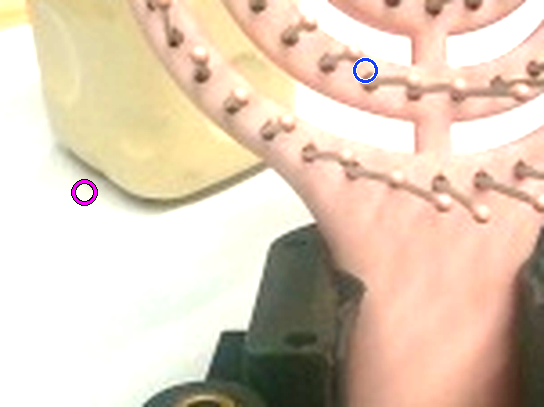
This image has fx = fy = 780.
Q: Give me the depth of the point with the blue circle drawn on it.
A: It's about 8.7cm away.
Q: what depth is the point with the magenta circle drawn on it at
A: Depth: 32.0cm.
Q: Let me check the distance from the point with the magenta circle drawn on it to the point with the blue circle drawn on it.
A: 24.8cm or so.
